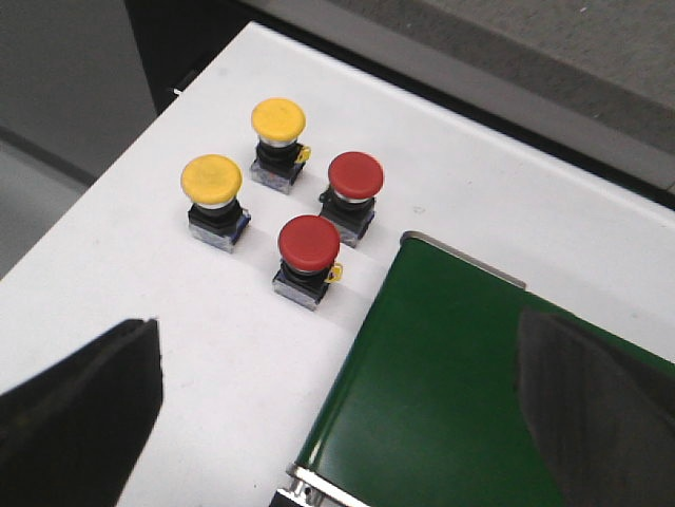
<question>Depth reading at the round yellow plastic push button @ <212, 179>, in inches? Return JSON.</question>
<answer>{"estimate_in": 12.9}</answer>
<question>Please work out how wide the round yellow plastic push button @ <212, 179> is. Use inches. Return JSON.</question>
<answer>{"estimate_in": 1.5}</answer>
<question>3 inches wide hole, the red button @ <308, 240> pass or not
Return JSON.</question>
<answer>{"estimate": true}</answer>
